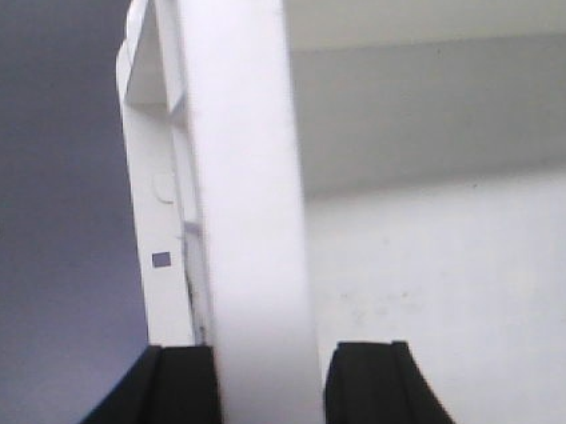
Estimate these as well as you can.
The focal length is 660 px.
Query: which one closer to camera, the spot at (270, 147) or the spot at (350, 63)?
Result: The spot at (270, 147)
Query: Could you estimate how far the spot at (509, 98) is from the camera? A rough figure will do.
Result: ~14 in
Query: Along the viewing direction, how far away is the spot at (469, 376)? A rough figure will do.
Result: ~13 in
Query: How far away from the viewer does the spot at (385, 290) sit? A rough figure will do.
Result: ~13 in
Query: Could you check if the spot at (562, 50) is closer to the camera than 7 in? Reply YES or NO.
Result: NO
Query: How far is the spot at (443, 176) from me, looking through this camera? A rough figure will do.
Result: ~13 in
